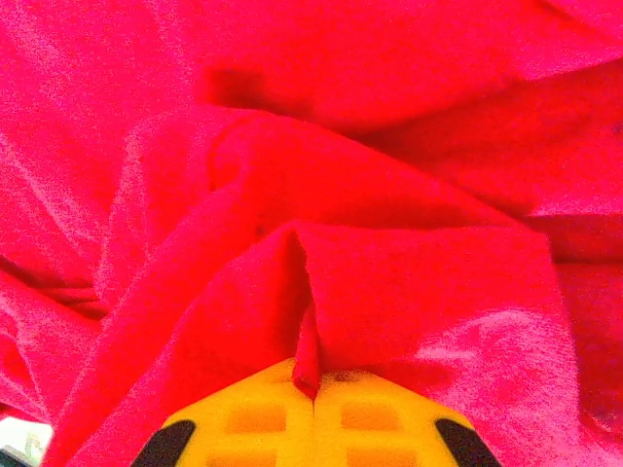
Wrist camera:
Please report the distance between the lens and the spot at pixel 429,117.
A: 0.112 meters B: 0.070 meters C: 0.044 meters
A: 0.112 meters
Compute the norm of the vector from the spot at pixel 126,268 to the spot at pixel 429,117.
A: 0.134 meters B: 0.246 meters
A: 0.134 meters
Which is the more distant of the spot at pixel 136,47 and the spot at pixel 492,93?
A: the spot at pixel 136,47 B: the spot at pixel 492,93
A: the spot at pixel 136,47
